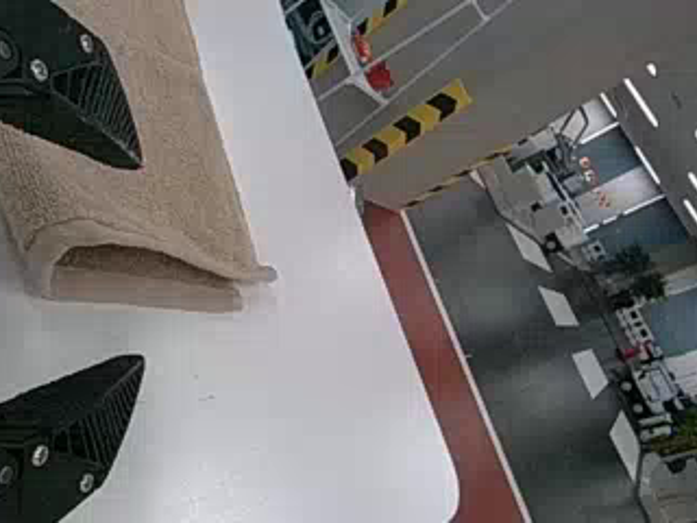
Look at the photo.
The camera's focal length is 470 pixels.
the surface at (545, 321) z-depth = 5601 mm
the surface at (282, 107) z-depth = 510 mm
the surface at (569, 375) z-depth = 5313 mm
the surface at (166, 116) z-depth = 324 mm
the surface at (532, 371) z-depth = 4149 mm
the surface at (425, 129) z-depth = 2255 mm
